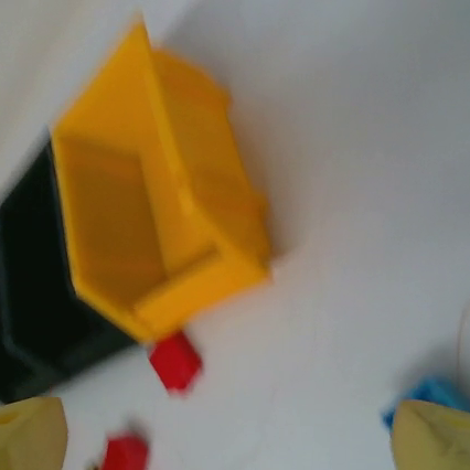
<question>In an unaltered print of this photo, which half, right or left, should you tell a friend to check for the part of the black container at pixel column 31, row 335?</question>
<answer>Left.</answer>
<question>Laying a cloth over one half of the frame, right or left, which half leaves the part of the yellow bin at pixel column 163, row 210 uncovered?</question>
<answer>Right.</answer>
